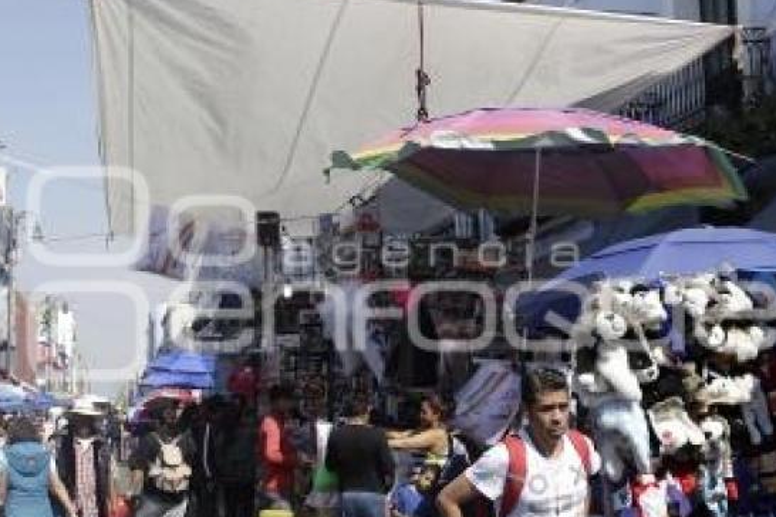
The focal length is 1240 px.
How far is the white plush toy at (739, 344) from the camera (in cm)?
607.0
